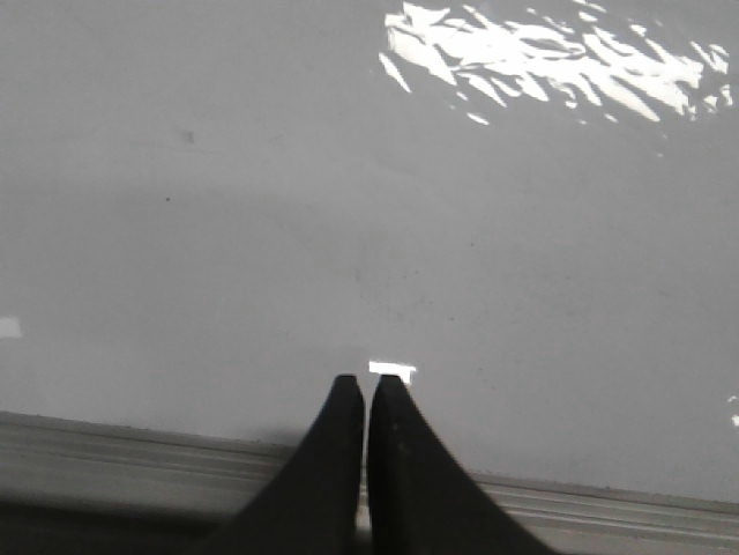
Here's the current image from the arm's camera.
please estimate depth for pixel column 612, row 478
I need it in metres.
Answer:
~0.152 metres
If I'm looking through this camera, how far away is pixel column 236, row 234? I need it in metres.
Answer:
~0.153 metres
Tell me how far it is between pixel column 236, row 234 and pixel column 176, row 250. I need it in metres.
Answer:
~0.016 metres
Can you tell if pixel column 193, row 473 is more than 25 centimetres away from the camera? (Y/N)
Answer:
N
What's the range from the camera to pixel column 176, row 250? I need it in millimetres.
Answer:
~151 millimetres
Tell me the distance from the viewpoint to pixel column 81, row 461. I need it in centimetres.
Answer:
~14.5 centimetres
